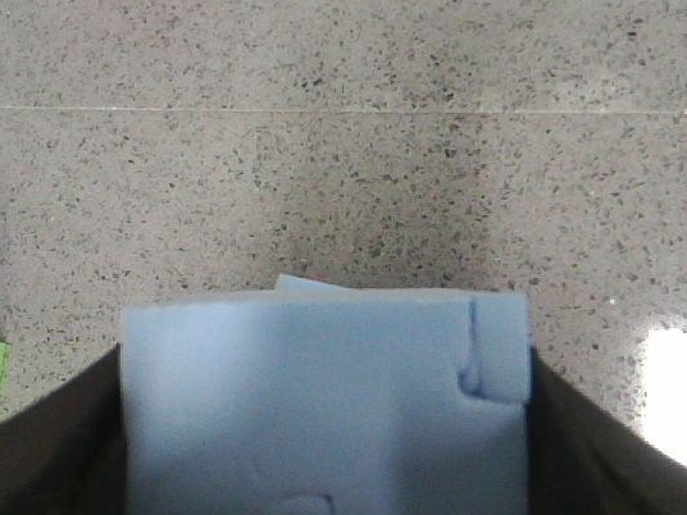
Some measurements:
In this picture, how far from the camera is the point at 612,390 in millimeters?

roughly 204 millimetres

Which is the closer of the two, the point at 278,158 or the point at 406,469?

the point at 406,469

Would the point at 132,328 be farther from the viewpoint than the point at 123,33? Reply YES or NO.

NO

What depth does the camera see the point at 172,244 at in millimeters?

roughly 262 millimetres

Give me the range from the camera to the point at 262,86. Measure in millimeters.

roughly 263 millimetres

